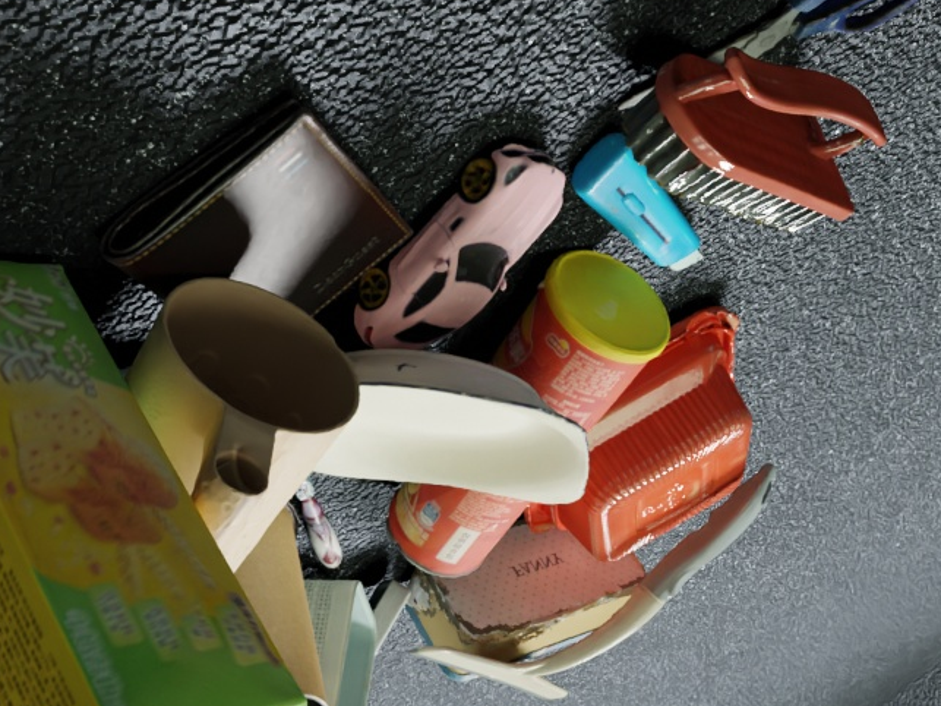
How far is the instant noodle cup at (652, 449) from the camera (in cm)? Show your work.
Edge pixels: (721, 307), (540, 530)
True span across the view ≈ 18.7 cm
Apparent span = √((721 - 540)² + (530 - 307)²) = 287 px
Focal length ≈ 1340 px
Depth = focal length × true span / apparent span = 1340 × 18.7 / 287 = 87.3 cm
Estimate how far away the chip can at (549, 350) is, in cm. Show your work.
Edge pixels: (638, 273), (401, 551)
True span across the view ≈ 20.5 cm
Apparent span = √((638 - 401)² + (551 - 273)²) = 365 px
Depth = focal length × true span / apparent span = 1340 × 20.5 / 365 = 75.3 cm
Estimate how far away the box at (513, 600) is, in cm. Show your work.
Edge pixels: (442, 647), (636, 554)
True span across the view ≈ 15.5 cm
Apparent span = √((636 - 442)² + (647 - 554)²) = 215 px
Depth = focal length × true span / apparent span = 1340 × 15.5 / 215 = 96.6 cm
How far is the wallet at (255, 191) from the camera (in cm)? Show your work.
Edge pixels: (119, 270), (315, 115)
True span across the view ≈ 10.2 cm
Apparent span = √((315 - 119)² + (270 - 115)²) = 250 px
Depth = focal length × true span / apparent span = 1340 × 10.2 / 250 = 54.7 cm
